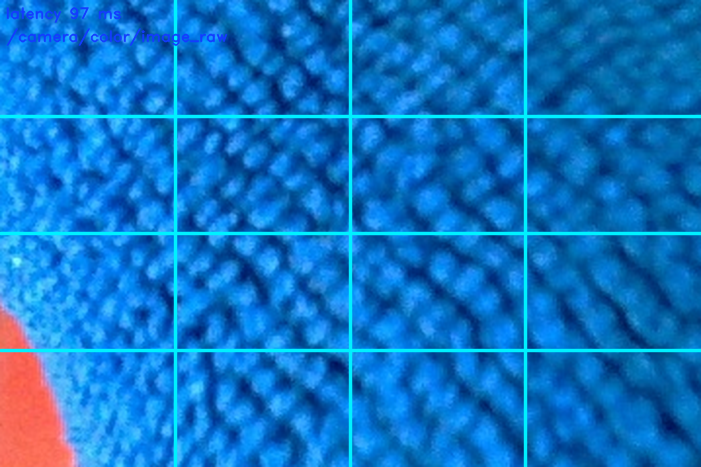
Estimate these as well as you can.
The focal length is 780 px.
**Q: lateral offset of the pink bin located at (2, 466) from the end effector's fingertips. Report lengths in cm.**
left by 12.3

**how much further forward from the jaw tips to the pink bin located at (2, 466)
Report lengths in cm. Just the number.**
8.9

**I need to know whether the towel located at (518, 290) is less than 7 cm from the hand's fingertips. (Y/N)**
Y

